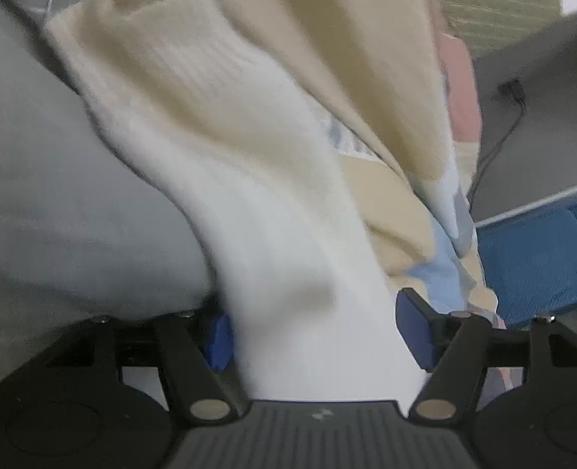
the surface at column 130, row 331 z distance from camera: 10 centimetres
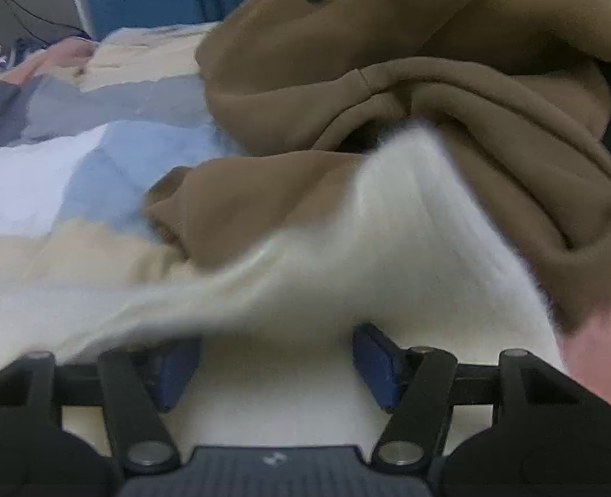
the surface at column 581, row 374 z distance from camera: 17 centimetres
